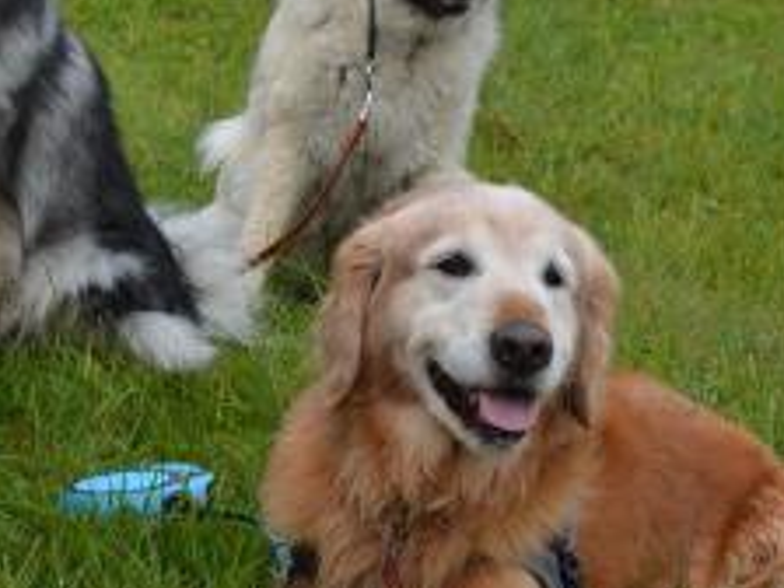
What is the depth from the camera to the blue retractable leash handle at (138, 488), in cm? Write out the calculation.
Opposite edges: (62, 503), (214, 480)
Actual size across the line of sight ≈ 29.3 cm
Apparent size = √((214 − 62)² + (503 − 480)²) = 154 px
Focal length ≈ 1690 px
Depth = focal length × actual size / apparent size = 1690 × 29.3 / 154 = 321.5 cm
